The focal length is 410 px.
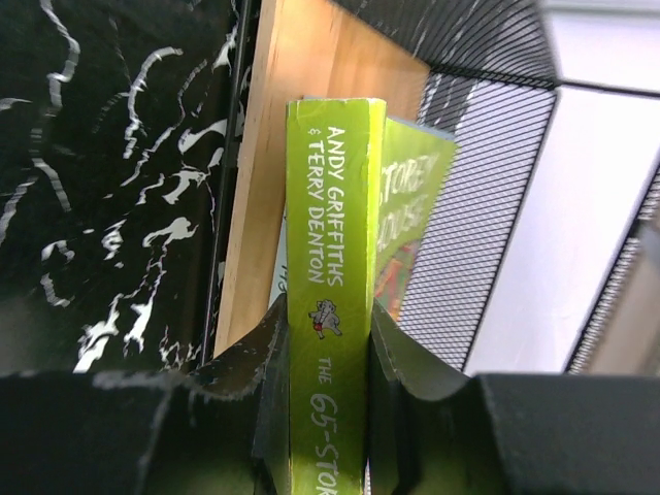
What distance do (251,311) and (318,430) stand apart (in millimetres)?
90

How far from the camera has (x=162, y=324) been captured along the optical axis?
169 mm

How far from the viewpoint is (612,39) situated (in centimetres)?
42.7

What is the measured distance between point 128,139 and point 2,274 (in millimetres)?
53

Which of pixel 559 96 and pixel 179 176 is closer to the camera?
pixel 179 176

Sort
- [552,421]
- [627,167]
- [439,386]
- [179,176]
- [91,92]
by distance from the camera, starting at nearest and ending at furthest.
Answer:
[552,421], [439,386], [91,92], [179,176], [627,167]

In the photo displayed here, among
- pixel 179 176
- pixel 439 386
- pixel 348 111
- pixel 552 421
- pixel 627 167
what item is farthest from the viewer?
pixel 627 167

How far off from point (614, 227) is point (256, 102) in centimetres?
38.0

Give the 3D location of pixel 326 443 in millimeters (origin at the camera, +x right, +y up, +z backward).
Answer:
(-2, -53, -111)

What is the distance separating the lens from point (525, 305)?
404mm

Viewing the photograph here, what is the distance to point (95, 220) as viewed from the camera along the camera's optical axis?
0.425ft

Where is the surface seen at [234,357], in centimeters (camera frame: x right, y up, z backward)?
(-2.2, -2.3, -8.9)

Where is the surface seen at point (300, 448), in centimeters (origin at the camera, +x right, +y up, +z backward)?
(-0.9, -5.5, -11.3)

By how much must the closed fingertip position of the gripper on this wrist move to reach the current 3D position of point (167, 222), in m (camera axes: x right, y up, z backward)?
(-0.062, 0.031, -0.004)

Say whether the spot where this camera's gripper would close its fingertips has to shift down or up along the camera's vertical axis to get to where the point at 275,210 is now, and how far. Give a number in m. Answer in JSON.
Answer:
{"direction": "up", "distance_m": 0.038}

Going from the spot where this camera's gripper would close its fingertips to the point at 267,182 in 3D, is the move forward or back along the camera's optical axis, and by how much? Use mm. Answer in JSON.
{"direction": "forward", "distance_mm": 22}

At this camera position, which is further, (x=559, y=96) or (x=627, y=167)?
(x=627, y=167)

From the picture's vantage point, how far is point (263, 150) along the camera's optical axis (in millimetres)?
163

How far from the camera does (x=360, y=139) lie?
0.315ft

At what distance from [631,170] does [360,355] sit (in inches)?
16.19

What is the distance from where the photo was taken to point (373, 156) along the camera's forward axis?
0.097m

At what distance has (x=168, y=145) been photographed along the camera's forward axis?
143 millimetres

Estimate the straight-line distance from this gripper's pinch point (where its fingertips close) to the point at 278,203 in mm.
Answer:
57

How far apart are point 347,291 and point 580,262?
0.372 meters

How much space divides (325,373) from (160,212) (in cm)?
8.8

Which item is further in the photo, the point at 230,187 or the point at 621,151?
the point at 621,151

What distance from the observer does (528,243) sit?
414 mm
